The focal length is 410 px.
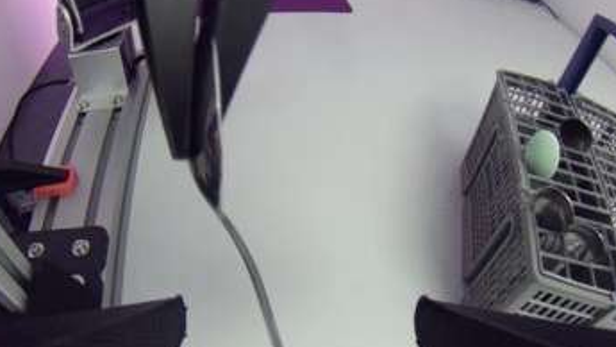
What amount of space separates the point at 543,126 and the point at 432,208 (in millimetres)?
132

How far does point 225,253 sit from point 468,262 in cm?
20.1

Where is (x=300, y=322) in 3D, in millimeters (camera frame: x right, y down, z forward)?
(-5, 109, 283)

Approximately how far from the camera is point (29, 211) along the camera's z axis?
297 mm

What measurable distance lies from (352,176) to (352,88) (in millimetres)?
151

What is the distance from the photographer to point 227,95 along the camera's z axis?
8.4cm

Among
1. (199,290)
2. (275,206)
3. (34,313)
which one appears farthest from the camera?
(275,206)

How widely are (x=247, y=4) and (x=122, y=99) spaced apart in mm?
358

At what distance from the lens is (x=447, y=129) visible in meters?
0.453

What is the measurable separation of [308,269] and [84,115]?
277 millimetres

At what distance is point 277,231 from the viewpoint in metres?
0.339

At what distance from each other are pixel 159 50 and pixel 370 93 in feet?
1.424

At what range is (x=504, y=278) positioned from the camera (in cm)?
23.5

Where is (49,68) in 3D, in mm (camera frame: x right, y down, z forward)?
(-1346, -572, 1767)

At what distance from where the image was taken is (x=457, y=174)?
0.404 m

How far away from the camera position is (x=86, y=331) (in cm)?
6.1

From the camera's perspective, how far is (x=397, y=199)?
374 mm

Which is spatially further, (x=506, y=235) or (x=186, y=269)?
(x=186, y=269)

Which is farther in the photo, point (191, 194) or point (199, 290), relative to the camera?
point (191, 194)

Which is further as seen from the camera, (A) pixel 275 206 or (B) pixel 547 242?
(A) pixel 275 206

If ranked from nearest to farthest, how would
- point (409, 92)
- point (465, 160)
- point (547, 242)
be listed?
1. point (547, 242)
2. point (465, 160)
3. point (409, 92)

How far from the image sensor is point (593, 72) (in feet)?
2.117

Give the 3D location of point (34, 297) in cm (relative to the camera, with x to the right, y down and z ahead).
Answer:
(-15.0, 6.5, 17.8)
